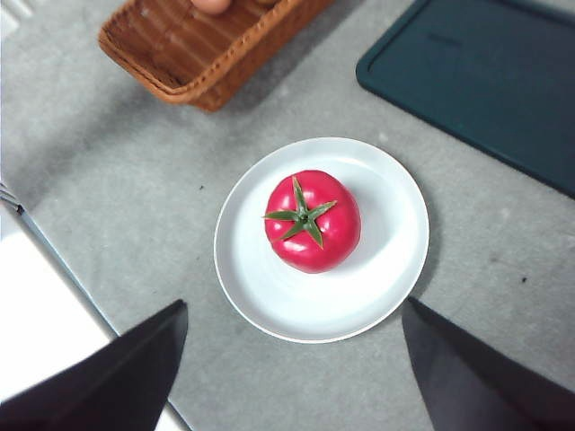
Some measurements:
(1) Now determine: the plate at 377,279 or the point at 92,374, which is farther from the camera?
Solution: The plate at 377,279
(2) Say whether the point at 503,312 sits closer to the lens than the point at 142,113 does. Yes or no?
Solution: Yes
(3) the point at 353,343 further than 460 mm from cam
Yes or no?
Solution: No
